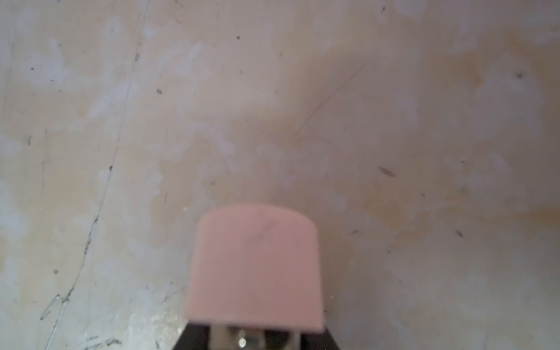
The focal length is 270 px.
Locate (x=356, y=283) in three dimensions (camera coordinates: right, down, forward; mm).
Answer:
(29, 39, 108)

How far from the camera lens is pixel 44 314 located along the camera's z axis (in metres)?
0.101

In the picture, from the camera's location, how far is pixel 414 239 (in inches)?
4.26

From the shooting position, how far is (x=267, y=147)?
0.341 ft

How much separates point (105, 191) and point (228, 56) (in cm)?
7.1

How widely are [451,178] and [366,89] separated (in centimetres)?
4.5

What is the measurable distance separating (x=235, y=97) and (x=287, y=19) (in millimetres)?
35

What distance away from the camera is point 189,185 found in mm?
103

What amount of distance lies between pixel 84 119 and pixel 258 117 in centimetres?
7.1

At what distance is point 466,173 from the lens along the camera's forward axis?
0.356 ft

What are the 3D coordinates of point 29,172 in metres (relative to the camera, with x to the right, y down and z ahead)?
(-0.104, -0.001, 0.099)

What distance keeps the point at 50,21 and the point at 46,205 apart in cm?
7.1

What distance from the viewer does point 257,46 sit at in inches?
4.02

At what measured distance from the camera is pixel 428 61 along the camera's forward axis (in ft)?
0.347

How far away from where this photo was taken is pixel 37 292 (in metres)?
0.101

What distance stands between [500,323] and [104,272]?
15.4cm

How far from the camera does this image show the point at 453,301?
11.0 centimetres

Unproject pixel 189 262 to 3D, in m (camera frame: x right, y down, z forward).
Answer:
(-0.036, 0.033, 0.104)
